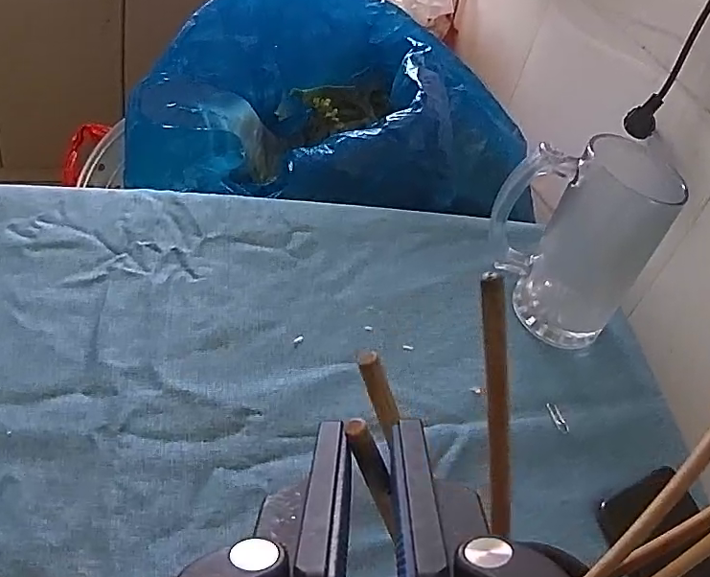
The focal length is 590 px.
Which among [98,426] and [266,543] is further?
[98,426]

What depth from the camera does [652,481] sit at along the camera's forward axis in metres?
0.354

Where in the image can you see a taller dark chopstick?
(497, 403)

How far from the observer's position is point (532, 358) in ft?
1.392

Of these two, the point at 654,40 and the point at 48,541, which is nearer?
the point at 48,541

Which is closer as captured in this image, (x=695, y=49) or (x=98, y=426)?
(x=98, y=426)

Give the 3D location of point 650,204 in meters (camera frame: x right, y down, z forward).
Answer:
(0.187, -0.053, 0.338)

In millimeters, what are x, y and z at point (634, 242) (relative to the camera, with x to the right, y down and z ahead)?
(189, -31, 366)

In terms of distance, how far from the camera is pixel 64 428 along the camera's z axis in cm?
30.7

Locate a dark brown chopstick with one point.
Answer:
(368, 460)

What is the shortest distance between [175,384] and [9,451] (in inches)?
4.43

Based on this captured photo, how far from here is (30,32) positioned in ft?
3.756

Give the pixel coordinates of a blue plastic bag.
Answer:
(320, 84)

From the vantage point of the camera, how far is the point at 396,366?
0.394 meters

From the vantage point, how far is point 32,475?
0.924 feet

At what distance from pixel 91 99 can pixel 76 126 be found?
94 mm

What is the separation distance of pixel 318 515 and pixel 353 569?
0.234m

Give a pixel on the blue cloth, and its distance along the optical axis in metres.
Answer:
(42, 374), 0.326 metres

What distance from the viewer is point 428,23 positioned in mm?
1077

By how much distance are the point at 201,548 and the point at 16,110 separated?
1.417 metres

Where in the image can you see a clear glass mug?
(588, 247)

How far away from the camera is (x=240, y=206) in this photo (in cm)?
46.7
